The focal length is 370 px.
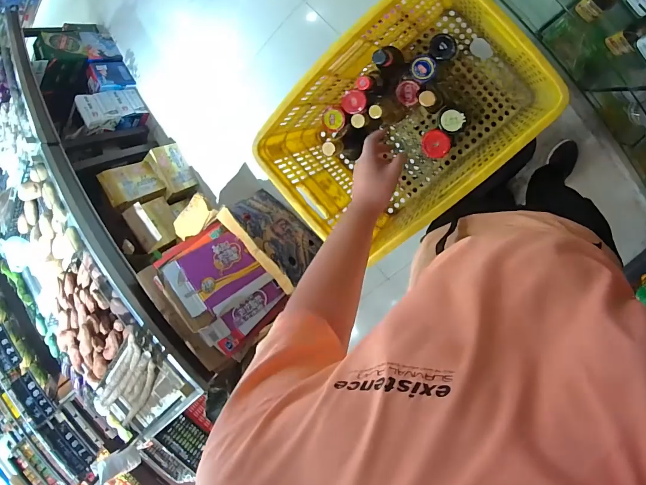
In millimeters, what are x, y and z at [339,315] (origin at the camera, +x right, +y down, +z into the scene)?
(20, 101, 510)

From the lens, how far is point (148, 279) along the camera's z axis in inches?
55.20

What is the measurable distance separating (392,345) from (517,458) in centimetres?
13.8

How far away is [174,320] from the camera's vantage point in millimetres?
1324

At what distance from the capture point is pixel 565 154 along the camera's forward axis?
1.191m

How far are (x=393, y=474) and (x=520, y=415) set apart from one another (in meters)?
0.093

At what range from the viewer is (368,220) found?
557 mm

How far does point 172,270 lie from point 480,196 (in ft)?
3.575

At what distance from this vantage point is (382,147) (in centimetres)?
62.7

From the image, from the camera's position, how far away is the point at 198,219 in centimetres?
155.2

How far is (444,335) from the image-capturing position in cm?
28.6

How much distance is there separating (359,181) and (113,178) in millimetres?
1525

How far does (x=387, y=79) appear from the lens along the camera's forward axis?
85.9 cm

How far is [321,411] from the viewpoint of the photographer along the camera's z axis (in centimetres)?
25.5

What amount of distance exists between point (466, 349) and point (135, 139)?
2408 mm

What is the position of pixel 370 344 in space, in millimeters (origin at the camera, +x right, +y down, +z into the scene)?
(39, 89, 312)

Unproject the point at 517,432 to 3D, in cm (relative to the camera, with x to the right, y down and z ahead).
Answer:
(11.7, 12.8, 19.1)
